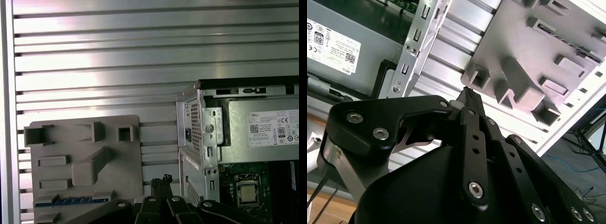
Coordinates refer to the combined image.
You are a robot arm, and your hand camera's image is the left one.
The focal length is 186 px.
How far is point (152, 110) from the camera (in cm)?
37.8
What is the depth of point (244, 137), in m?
0.22
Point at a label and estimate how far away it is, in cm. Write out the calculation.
Pixel: (273, 128)
Edges: (272, 111), (274, 145)
Size in pixels = √((274 − 272)² + (145 − 111)²) = 34 px
Physical size ≈ 4.2 cm
Distance from the camera = focal length × physical size / size in pixels = 186 × 4.2 / 34 = 23.0 cm
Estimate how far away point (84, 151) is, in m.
0.37
